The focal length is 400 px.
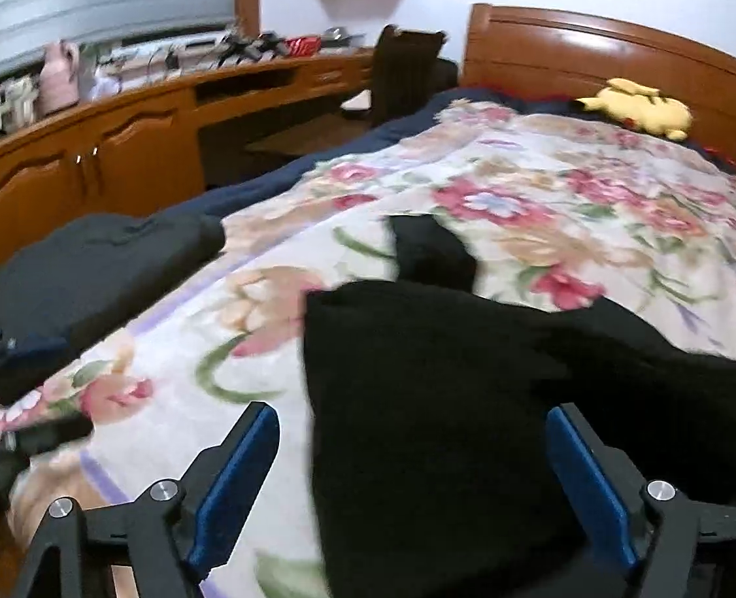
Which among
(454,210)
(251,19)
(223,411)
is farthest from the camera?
(251,19)

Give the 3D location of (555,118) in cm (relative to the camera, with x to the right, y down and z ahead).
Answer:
(73.2, -73.4, 138.7)

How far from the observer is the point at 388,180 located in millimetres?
767

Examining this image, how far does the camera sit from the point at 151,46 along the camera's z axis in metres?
1.423

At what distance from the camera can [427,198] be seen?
68.4 centimetres

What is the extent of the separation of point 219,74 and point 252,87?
24.8 cm

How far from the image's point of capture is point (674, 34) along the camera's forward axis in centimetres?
117.4

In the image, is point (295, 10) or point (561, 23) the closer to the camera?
point (561, 23)

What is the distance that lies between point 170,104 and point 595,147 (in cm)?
145.7

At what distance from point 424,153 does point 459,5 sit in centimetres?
146.2

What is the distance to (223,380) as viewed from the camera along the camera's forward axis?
0.340 m

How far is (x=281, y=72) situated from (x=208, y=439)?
1.717 meters

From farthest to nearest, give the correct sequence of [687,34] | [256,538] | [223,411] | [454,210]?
[687,34] → [454,210] → [223,411] → [256,538]

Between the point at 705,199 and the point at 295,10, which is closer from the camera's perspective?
the point at 705,199

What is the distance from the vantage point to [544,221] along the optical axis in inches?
24.13

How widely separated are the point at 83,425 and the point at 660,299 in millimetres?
652

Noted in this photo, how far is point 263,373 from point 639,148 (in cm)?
152.2

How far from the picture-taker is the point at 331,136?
1.418 metres

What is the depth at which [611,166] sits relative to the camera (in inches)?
37.69

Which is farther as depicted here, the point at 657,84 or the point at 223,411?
the point at 657,84

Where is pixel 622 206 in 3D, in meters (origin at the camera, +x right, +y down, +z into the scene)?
(0.509, -0.192, 0.691)

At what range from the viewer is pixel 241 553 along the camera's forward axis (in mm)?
209

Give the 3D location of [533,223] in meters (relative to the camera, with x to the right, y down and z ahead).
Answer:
(0.261, -0.122, 0.602)
